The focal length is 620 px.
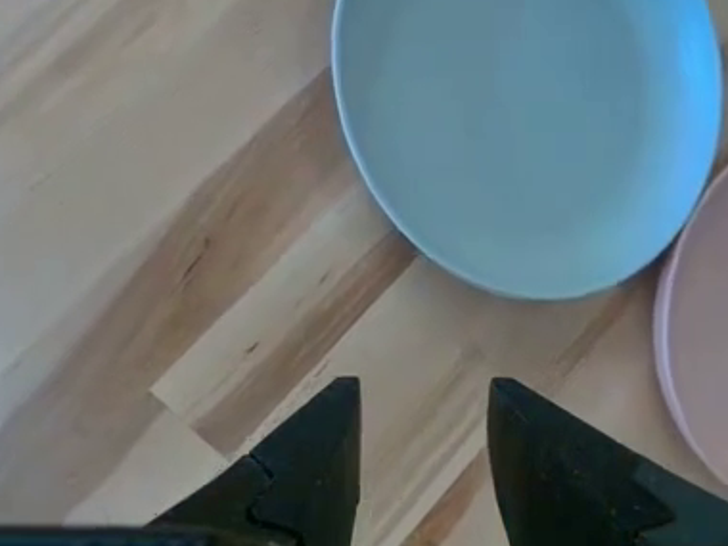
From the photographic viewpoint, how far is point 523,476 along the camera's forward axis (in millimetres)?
86

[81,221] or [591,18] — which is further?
[591,18]

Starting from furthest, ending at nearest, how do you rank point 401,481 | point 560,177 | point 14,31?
point 560,177
point 401,481
point 14,31

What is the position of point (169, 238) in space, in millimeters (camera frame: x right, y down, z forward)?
(-79, -14, 253)

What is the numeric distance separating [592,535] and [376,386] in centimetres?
21.4

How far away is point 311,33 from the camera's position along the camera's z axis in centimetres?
27.2

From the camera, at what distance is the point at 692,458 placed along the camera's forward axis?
332mm

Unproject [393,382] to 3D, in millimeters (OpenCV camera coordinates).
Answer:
(13, 50, 281)

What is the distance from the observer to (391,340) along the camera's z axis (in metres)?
0.28

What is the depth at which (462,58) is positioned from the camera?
28.9cm

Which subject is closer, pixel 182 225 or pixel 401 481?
pixel 182 225

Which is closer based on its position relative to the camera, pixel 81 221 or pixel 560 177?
pixel 81 221

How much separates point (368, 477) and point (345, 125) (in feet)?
0.51

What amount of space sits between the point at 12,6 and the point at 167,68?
0.06 metres

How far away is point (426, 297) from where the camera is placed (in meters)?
0.29

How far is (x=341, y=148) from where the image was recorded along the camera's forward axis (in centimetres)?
27.5

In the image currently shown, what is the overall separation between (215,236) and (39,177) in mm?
69

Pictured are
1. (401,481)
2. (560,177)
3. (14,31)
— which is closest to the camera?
(14,31)

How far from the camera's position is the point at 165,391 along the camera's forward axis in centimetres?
25.2

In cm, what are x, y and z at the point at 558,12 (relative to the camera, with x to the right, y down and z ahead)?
(9.5, -12.7, 30.5)

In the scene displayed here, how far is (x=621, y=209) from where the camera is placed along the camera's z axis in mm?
310

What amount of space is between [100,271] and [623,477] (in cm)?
22.3

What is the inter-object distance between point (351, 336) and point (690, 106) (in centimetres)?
20.6
